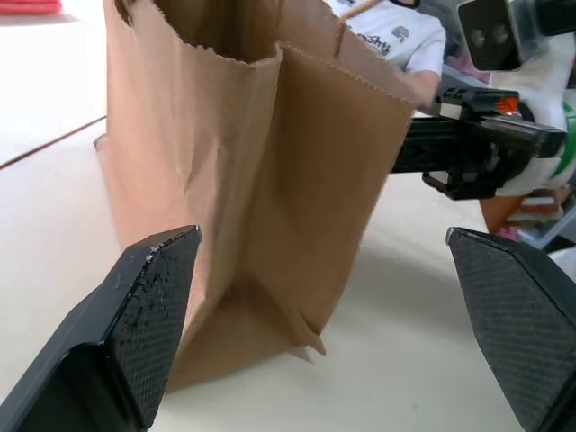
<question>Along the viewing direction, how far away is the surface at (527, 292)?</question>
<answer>Roughly 2.7 in.</answer>
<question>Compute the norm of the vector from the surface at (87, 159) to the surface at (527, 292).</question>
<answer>Roughly 11.5 in.</answer>
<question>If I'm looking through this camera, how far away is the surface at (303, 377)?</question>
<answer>Roughly 7.6 in.</answer>
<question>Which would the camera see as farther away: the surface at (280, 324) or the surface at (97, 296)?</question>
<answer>The surface at (280, 324).</answer>
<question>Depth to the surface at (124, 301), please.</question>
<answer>Roughly 2.4 in.</answer>
